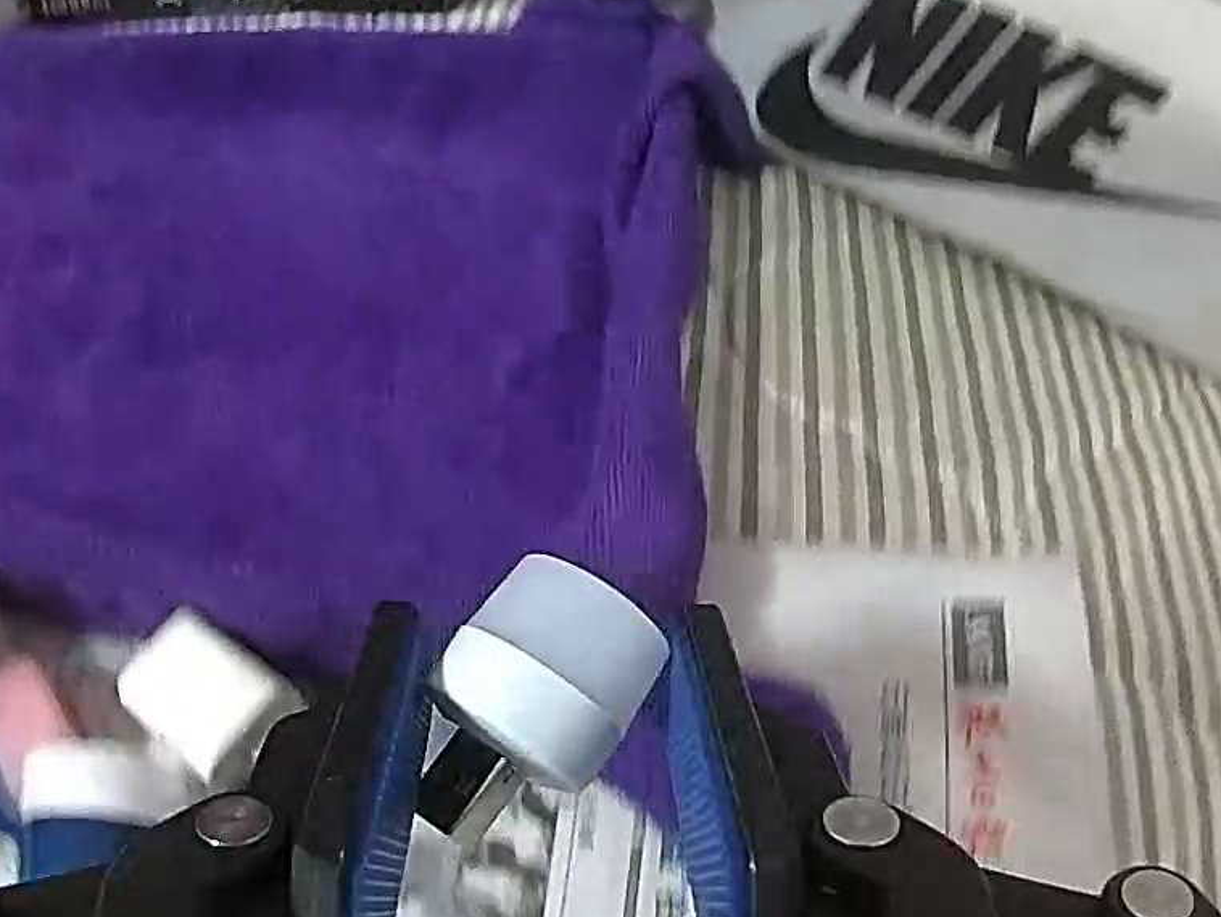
<question>If the pale round jar at pixel x=556, y=676 stays put, which way does the purple towel at pixel x=239, y=318 go to reach it, right or left?</question>
<answer>right</answer>
<question>Would you say the purple towel at pixel x=239, y=318 is closer to the viewer than the pale round jar at pixel x=556, y=676, or farther from the viewer?</question>
<answer>farther</answer>
<question>Moving the purple towel at pixel x=239, y=318 toward the pale round jar at pixel x=556, y=676: up or down, as seen in the picture?</question>
<answer>down</answer>
